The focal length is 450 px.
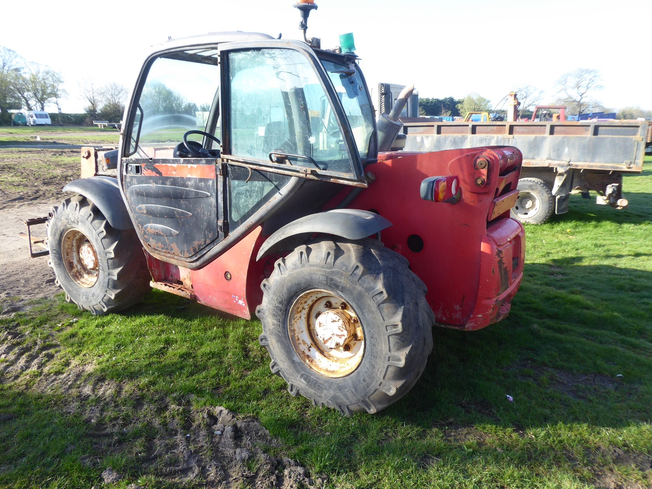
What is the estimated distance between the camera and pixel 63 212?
14.5 feet

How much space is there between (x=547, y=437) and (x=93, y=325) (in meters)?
3.86

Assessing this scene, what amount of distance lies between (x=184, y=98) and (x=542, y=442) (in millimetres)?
3752

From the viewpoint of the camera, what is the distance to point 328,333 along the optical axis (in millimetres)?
3012

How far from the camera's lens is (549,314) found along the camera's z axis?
15.2 feet

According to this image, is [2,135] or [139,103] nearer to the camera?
[139,103]

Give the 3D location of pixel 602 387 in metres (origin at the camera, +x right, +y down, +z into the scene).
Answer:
(2.05, 1.06, 3.37)

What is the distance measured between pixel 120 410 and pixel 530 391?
288cm

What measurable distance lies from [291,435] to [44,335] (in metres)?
2.66

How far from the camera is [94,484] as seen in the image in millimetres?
2461

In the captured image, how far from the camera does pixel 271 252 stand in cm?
329

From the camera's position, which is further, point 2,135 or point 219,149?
point 2,135

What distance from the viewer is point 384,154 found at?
11.7ft

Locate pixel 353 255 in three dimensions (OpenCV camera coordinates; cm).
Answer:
(17, 7, 276)

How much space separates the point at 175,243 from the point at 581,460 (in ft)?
10.3

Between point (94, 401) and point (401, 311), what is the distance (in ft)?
7.33

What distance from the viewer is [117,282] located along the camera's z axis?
4.14 metres

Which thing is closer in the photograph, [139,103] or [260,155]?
[260,155]

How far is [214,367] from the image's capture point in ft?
11.6

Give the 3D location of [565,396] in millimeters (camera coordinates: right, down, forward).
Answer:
(1707, 1083, 3240)

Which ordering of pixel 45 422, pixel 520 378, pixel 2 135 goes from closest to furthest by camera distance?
pixel 45 422
pixel 520 378
pixel 2 135

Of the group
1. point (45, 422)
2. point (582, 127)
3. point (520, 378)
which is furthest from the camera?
point (582, 127)

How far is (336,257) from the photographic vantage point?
279cm
